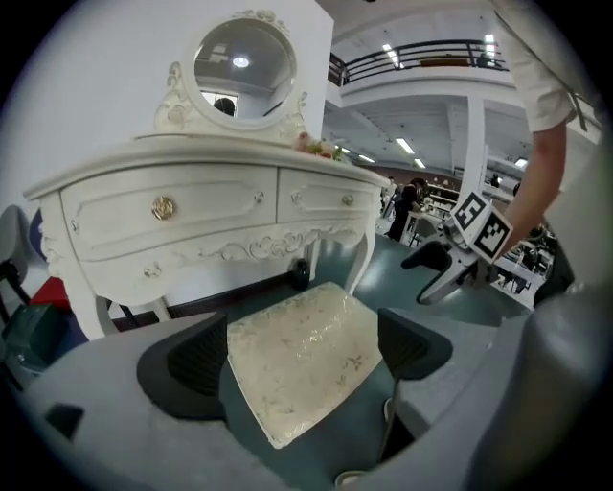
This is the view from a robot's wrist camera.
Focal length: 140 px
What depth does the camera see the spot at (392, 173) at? about 609.7 centimeters
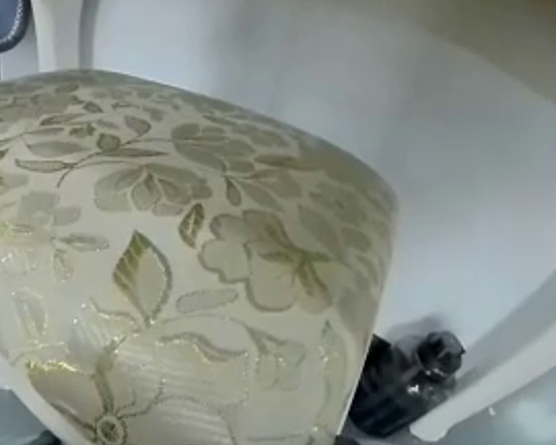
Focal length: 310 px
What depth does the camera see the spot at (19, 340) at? about 5.3 centimeters
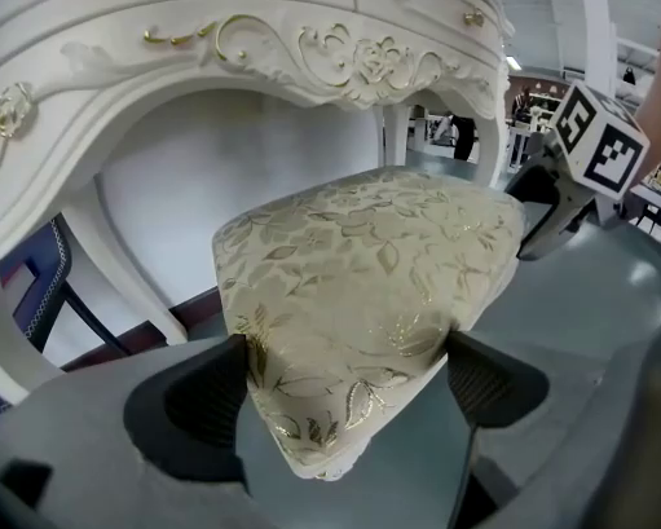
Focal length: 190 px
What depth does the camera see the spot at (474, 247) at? about 12.2 centimeters
